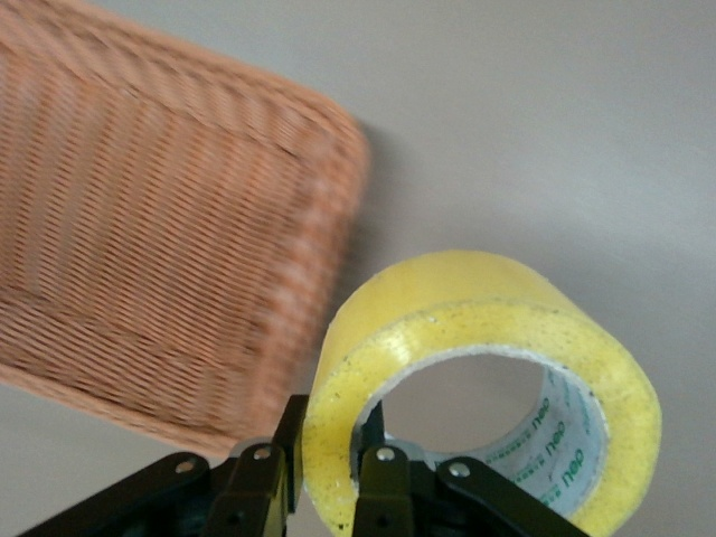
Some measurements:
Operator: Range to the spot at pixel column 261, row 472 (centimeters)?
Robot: From the lens, the spot at pixel column 261, row 472 is about 11.2cm away.
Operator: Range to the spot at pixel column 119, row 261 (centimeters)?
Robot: From the lens, the spot at pixel column 119, row 261 is about 32.8cm away.
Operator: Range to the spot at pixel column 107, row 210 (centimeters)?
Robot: From the lens, the spot at pixel column 107, row 210 is about 31.9cm away.
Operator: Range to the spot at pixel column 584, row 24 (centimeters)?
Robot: From the lens, the spot at pixel column 584, row 24 is about 28.4cm away.
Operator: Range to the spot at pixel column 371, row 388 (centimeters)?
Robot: From the lens, the spot at pixel column 371, row 388 is about 12.6cm away.
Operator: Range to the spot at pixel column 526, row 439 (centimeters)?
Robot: From the lens, the spot at pixel column 526, row 439 is about 17.3cm away.
